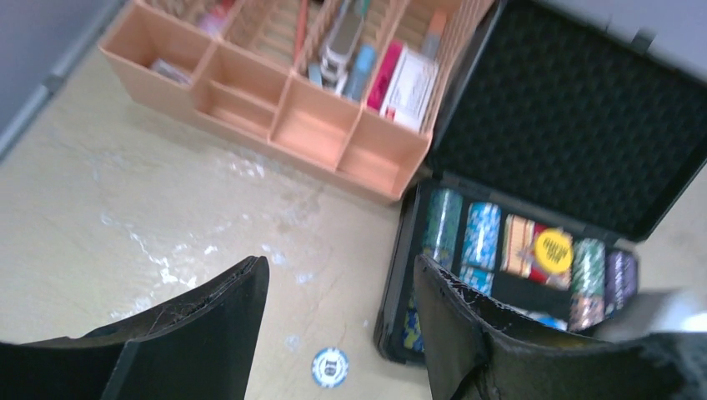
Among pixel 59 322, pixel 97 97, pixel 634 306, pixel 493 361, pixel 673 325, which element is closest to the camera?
pixel 493 361

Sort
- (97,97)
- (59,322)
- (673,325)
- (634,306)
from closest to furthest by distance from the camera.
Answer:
(673,325), (634,306), (59,322), (97,97)

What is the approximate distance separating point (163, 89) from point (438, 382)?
0.370 m

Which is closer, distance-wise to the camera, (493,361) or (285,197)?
(493,361)

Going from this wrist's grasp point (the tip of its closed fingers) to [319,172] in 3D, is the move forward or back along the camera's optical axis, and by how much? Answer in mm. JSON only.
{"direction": "forward", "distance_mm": 268}

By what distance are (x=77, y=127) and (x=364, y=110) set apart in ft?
1.015

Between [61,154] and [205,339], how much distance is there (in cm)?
40.3

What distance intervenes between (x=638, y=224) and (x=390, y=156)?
355mm

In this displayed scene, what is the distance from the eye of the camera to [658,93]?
0.415m

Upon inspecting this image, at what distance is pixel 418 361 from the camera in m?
0.363

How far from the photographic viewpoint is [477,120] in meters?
0.419

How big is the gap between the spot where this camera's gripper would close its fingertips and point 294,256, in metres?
0.272

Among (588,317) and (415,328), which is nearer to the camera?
(415,328)

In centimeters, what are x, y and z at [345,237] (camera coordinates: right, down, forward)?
(-1.6, 4.0, 43.1)

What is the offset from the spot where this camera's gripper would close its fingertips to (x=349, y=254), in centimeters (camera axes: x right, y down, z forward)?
(-0.3, 3.6, 27.9)

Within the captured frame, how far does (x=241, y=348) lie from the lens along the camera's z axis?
0.372 ft

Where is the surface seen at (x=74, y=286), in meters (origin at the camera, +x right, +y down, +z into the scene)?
(-0.277, 0.081, 0.345)

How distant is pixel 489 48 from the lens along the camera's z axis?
15.10 inches

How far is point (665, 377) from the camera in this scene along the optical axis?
0.033 m

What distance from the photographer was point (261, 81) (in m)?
0.388

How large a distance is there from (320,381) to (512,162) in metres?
0.340

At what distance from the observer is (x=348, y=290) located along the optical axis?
416mm

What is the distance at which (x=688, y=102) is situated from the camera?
42.0 centimetres

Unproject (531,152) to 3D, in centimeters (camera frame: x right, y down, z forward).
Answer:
(21.3, -6.3, 44.1)

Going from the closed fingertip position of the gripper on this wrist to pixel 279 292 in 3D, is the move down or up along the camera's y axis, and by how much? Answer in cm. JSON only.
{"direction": "down", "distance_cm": 7.4}

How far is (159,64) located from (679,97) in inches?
23.80

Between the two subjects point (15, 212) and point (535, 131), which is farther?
point (535, 131)
